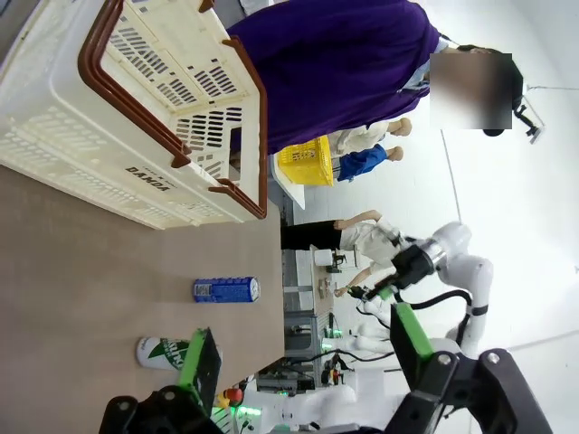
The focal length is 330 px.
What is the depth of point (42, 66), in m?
0.158
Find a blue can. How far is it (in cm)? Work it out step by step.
Location: (227, 289)
Opposite edges: (226, 278), (226, 302)
Size in pixels = 302 - 278 = 24 px
True size ≈ 4.3 cm
Depth = focal length * true size / size in pixels = 330 * 4.3 / 24 = 59.1 cm
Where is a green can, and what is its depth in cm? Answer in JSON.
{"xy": [164, 351], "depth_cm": 39.1}
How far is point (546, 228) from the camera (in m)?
2.726
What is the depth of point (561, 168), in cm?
269.0
